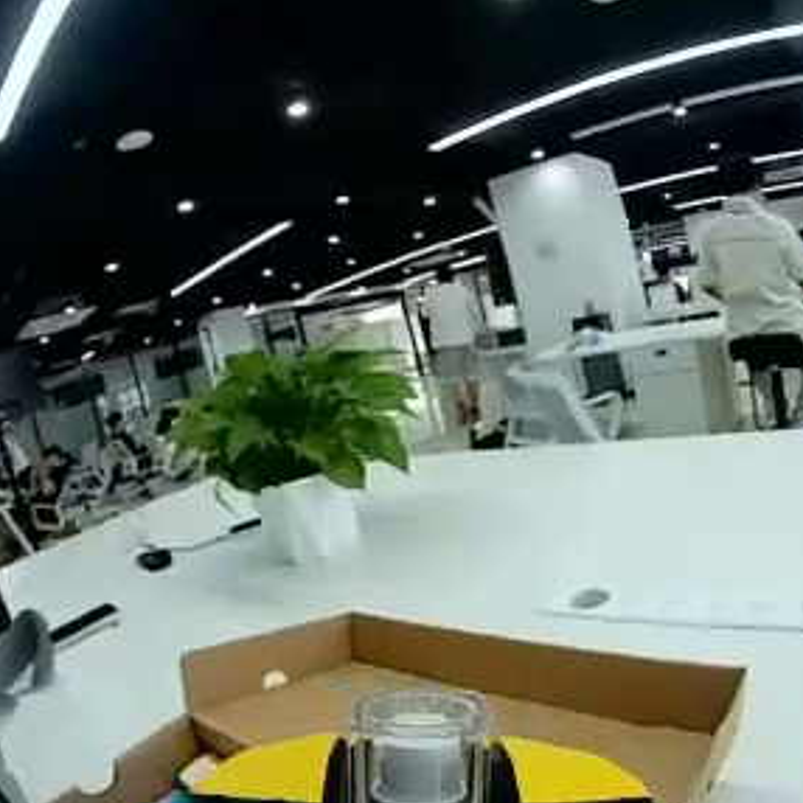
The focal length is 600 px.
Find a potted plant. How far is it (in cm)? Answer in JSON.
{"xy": [290, 430], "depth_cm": 78.5}
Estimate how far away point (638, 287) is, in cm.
513.9
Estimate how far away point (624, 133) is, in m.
4.711
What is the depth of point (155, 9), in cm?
202.3
